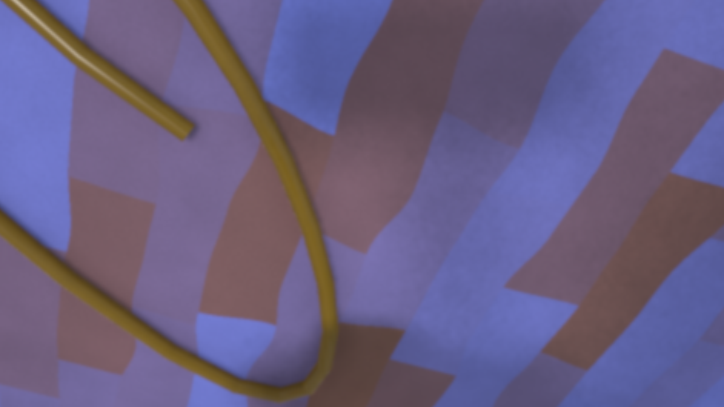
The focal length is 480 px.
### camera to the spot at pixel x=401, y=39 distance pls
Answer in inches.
It's roughly 4.0 inches from the lens.

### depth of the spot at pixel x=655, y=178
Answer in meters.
Its depth is about 0.121 meters.

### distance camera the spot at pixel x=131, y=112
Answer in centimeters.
10.9 centimeters, roughly.

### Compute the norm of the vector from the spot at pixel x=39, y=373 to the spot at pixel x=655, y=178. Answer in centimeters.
~19.1 centimeters

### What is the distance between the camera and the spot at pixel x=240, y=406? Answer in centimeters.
The spot at pixel x=240, y=406 sits about 16.3 centimeters away.

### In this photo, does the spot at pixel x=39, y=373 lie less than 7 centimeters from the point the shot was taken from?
no

